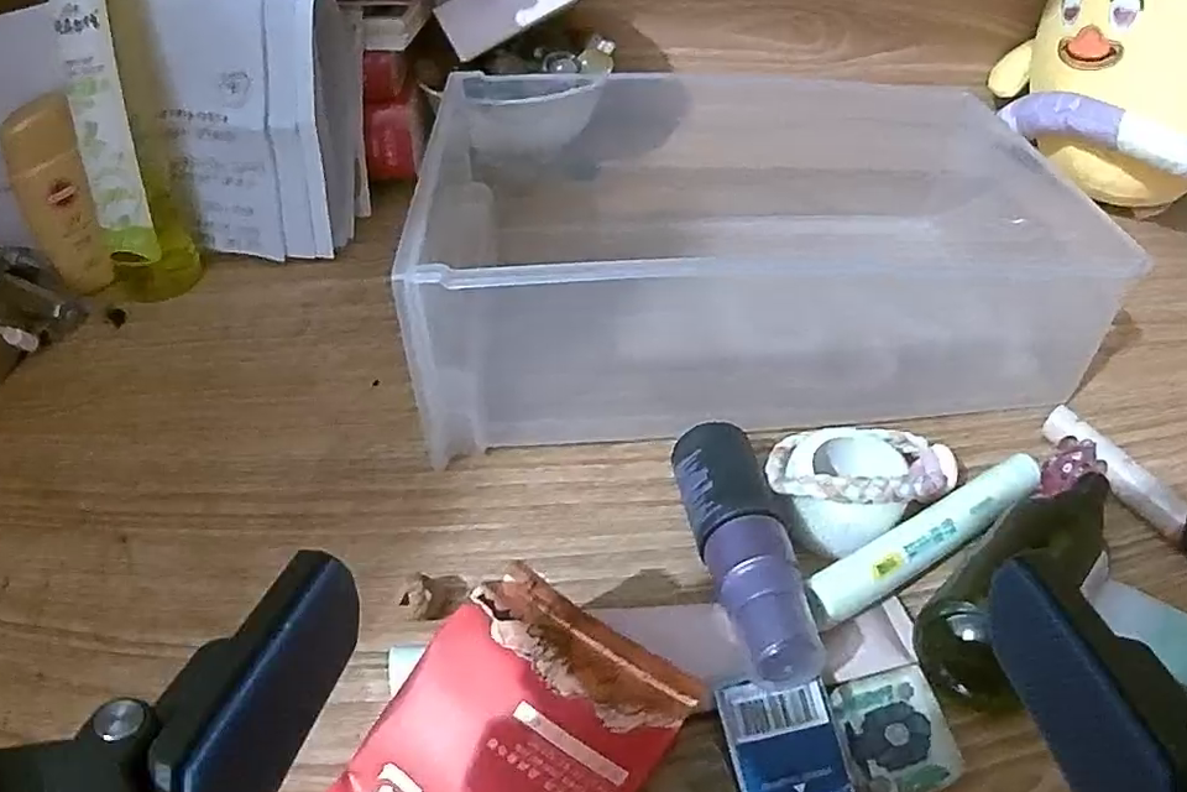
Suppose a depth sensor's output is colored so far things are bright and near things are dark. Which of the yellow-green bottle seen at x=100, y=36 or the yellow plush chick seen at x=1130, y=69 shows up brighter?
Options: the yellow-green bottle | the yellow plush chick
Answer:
the yellow plush chick
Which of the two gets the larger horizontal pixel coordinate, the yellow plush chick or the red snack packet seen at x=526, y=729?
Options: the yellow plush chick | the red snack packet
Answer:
the yellow plush chick
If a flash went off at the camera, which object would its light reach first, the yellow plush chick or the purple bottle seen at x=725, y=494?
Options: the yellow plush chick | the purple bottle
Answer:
the purple bottle
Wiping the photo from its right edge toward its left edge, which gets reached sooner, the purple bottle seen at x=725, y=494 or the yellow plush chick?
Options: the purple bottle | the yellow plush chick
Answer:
the yellow plush chick
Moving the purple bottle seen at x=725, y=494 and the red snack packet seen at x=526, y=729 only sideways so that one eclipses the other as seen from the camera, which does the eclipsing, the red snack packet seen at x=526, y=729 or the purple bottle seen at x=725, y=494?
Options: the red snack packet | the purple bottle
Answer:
the red snack packet
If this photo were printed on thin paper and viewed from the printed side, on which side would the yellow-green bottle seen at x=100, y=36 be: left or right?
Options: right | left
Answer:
left
